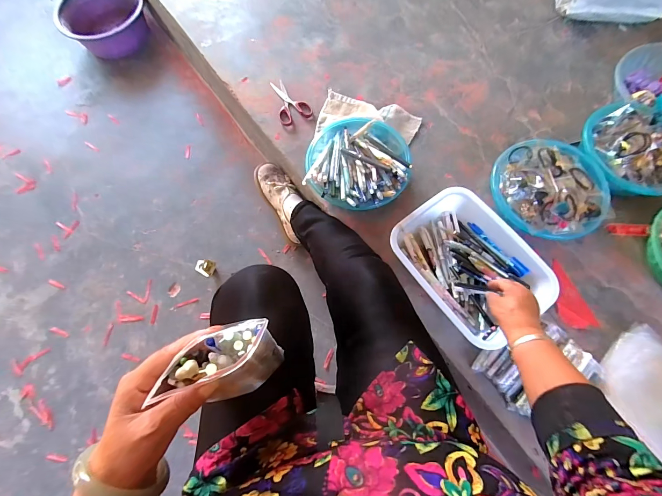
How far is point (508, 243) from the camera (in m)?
0.599
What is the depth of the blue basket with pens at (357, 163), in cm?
69.3
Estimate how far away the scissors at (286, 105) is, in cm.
82.9
